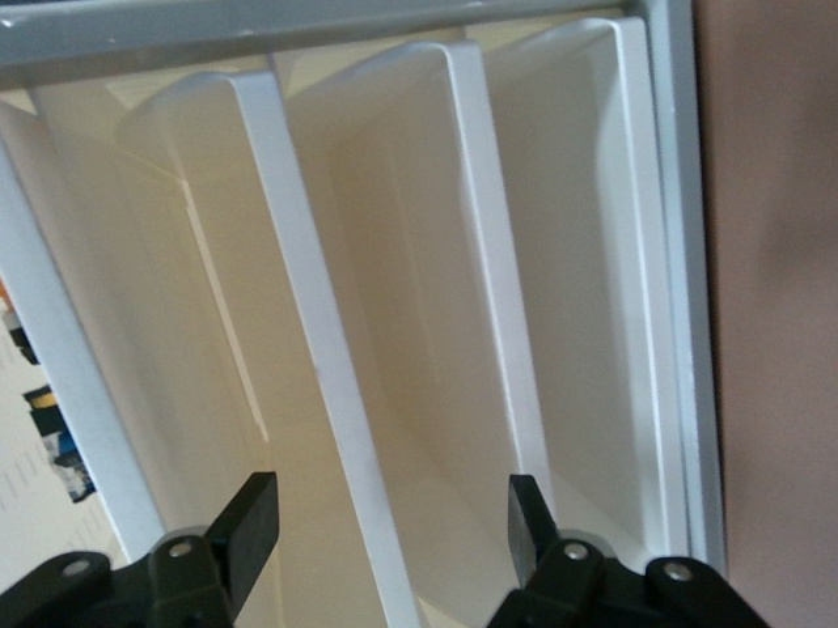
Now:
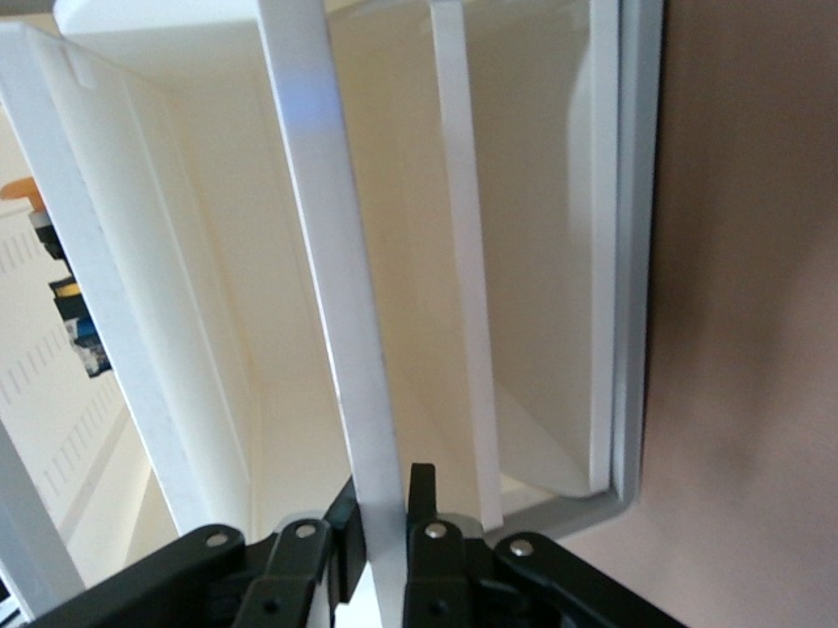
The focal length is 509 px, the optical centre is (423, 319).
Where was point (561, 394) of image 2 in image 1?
[616, 469]
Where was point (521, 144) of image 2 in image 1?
[543, 197]
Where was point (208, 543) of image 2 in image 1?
on the gripper
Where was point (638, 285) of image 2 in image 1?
[700, 338]
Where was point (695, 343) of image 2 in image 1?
[784, 400]
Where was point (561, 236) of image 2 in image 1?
[600, 290]
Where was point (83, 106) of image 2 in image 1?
[59, 179]
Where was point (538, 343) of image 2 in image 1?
[581, 411]
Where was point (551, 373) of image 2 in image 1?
[601, 445]
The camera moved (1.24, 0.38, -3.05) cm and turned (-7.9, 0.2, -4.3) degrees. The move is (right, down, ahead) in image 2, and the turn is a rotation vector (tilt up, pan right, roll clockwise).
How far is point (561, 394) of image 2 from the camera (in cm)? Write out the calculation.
In image 1: (616, 469)
Lens distortion: small
With the camera's turn undone = (616, 469) rotated by (7.9, -0.2, 4.3) degrees = (599, 409)
Parallax in x = 599 − 561 = 38 px
Pixels from centre = 599 − 423 = 176 px
Depth = (focal length × move right − pixels from centre × move ahead) ÷ parallax = (509 × 1.24 − 176 × (-3.05)) ÷ 38 = (631.16 − (-536.8)) ÷ 38 = 1167.96 ÷ 38 = 30.7 cm
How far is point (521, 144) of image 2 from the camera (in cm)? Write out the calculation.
In image 1: (543, 197)
Lens distortion: small
With the camera's turn undone = (543, 197) rotated by (7.9, -0.2, 4.3) degrees = (558, 130)
Parallax in x = 558 − 521 = 37 px
Pixels from centre = 558 − 423 = 135 px
Depth = (focal length × move right − pixels from centre × move ahead) ÷ parallax = (509 × 1.24 − 135 × (-3.05)) ÷ 37 = (631.16 − (-411.75)) ÷ 37 = 1042.91 ÷ 37 = 28.2 cm
